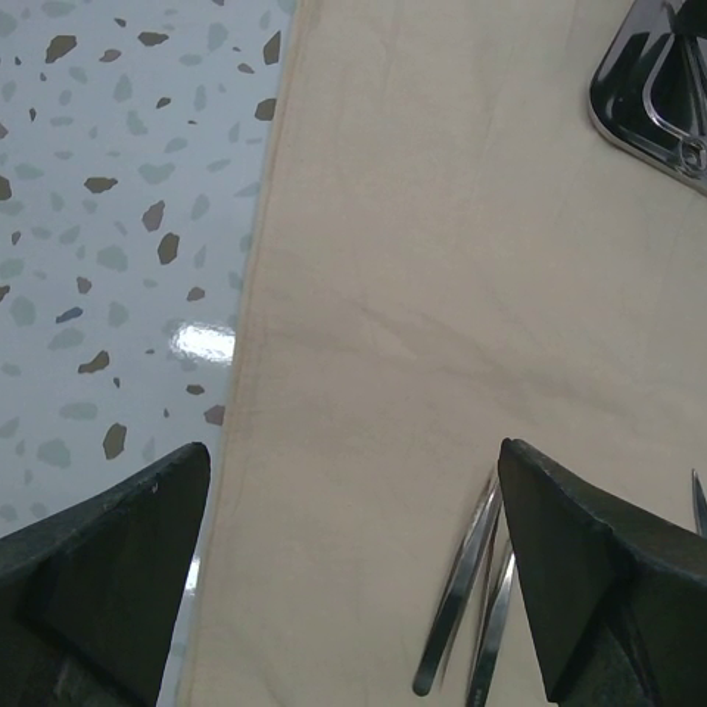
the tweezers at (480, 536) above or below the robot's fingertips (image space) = below
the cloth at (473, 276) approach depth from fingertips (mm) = 195
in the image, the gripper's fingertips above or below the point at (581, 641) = above
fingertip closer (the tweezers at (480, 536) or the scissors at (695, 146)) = tweezers
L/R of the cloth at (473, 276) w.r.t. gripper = right
